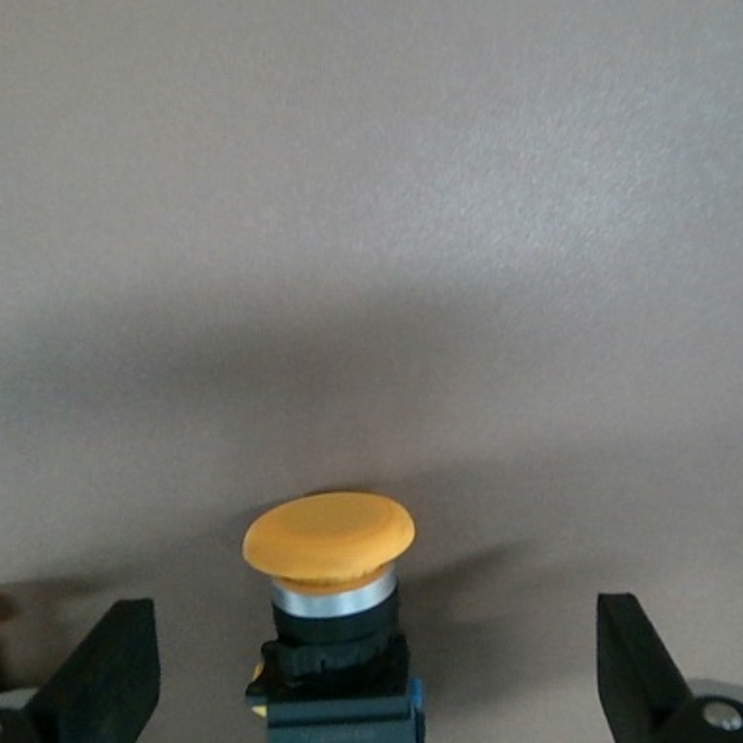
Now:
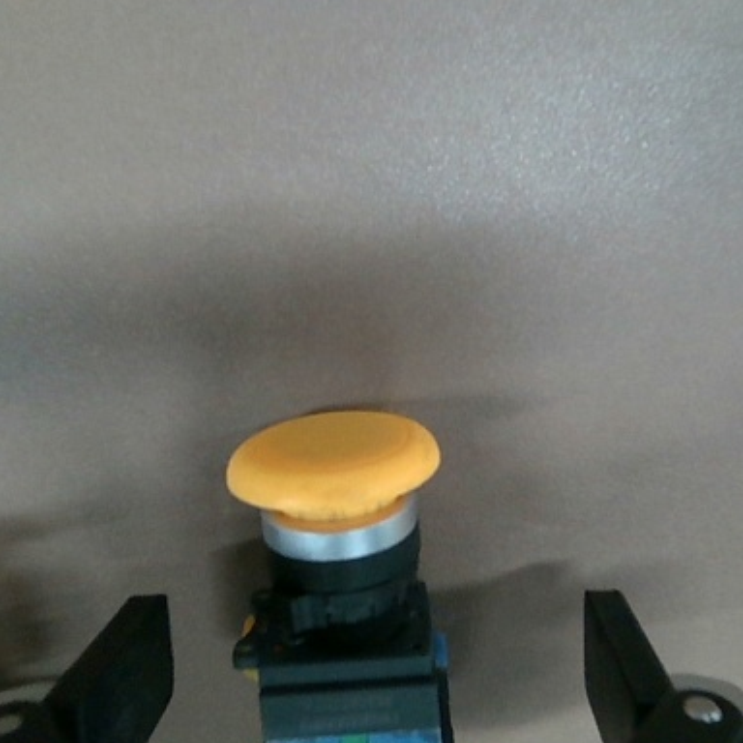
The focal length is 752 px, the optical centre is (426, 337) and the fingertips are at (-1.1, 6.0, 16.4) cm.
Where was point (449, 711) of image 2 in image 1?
out of view
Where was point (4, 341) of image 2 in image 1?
[61, 411]
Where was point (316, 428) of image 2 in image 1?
[315, 508]
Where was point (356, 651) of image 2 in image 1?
[346, 691]
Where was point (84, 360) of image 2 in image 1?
[129, 427]
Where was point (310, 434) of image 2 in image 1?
[310, 513]
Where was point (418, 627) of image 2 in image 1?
[398, 673]
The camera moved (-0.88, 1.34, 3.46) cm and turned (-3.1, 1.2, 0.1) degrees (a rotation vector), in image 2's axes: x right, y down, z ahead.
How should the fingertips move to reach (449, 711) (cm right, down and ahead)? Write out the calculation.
Same point in image 1: out of view, so can't triangulate
Depth by eye ≈ 15.3 cm
Right of the camera = (x − centre x) × depth / focal length = (449 − 426) × 15.3 / 752 = 0.5 cm
Down from the camera = (y − centre y) × depth / focal length = (711 − 337) × 15.3 / 752 = 7.6 cm
Offset = (right, down, depth) − fingertips = (0.5, 7.6, 15.3) − (-1.1, 6.0, 16.4) = (1.6, 1.6, -1.1) cm
Would the fingertips close on that exact spot? maybe
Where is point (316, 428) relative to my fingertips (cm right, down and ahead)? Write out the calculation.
Same point in image 1: (315, 508)
Lens distortion: small
Without the rotation = (315, 508) rotated by (3.1, -1.2, -0.1) degrees = (300, 466)
Shift in y = 466 − 428 = 38 px
Pixels from centre = 466 − 337 = 129 px
Depth = (focal length × move down − pixels from centre × move ahead) / shift = (752 × 1.34 − 129 × 3.46) / 38 = (1007.68 − 446.34) / 38 = 561.34 / 38 = 14.8 cm
Right of the camera = (x − centre x) × depth / focal length = (316 − 426) × 14.8 / 752 = -2.2 cm
Down from the camera = (y − centre y) × depth / focal length = (428 − 337) × 14.8 / 752 = 1.8 cm
Offset = (right, down, depth) − fingertips = (-2.2, 1.8, 14.8) − (-1.1, 6.0, 16.4) = (-1.1, -4.2, -1.6) cm
Would the fingertips close on that exact spot? no
